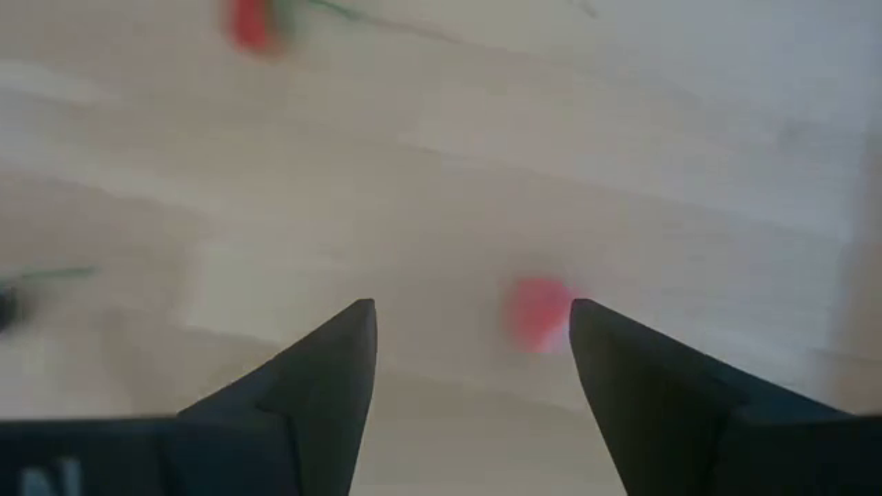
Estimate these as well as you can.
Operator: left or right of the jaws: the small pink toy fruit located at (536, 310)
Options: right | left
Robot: right
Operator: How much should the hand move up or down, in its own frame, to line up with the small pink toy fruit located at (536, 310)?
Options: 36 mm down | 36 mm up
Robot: 36 mm down
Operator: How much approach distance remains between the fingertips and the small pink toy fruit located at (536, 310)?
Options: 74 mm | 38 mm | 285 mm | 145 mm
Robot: 74 mm
